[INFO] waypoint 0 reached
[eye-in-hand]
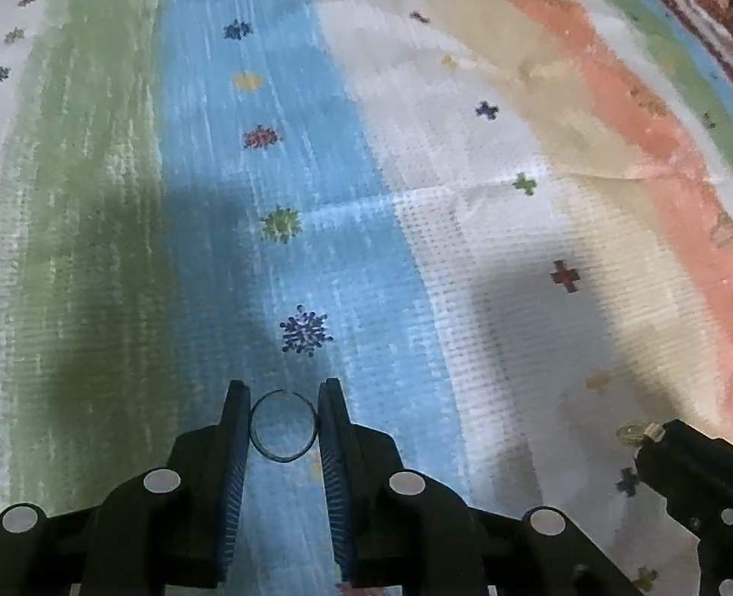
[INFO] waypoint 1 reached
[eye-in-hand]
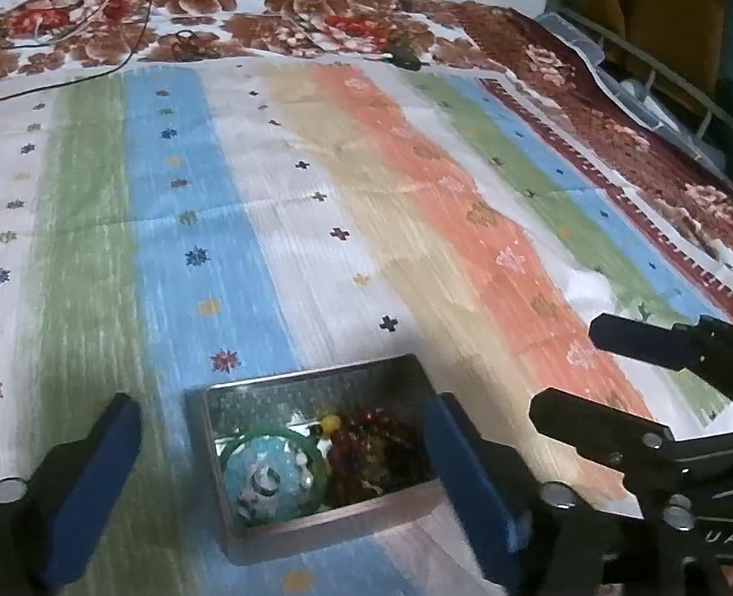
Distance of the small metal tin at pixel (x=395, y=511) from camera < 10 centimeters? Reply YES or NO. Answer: NO
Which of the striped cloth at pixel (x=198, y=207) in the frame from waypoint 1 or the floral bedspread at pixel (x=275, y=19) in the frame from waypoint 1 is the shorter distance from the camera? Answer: The nearer one is the striped cloth.
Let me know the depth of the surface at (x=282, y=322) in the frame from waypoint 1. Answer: 38.3 centimeters from the camera.
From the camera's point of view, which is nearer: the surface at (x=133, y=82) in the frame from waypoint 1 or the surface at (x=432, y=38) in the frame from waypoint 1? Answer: Closer: the surface at (x=133, y=82) in the frame from waypoint 1
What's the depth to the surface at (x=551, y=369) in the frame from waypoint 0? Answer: Approximately 21.9 centimeters.
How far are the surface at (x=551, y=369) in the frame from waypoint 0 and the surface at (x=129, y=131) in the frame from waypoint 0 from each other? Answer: The distance is about 26.8 centimeters.
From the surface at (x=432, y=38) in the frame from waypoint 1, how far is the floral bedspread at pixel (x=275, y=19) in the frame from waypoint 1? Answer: Roughly 36.8 centimeters.
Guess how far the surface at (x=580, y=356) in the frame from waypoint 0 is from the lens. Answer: About 22.5 centimeters from the camera.
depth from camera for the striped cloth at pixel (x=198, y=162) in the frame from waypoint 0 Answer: Its depth is about 23.5 centimeters.
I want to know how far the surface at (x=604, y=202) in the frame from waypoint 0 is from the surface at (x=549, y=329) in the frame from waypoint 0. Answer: 10.7 centimeters or so.
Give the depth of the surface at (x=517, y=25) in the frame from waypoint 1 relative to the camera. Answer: That's 109.9 centimeters.
